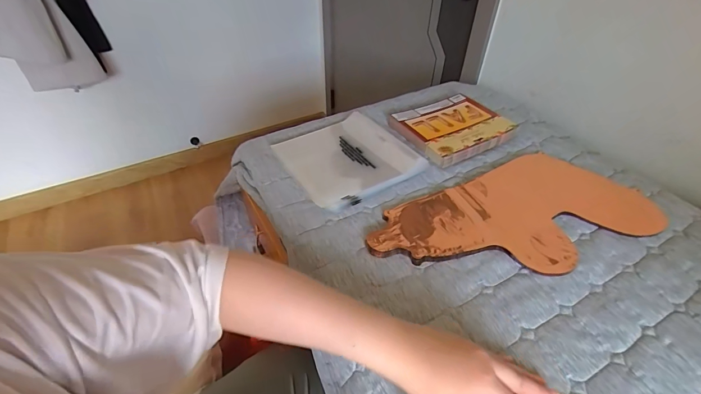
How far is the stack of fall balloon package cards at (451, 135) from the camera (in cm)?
70.0
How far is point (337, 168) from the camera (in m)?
0.609
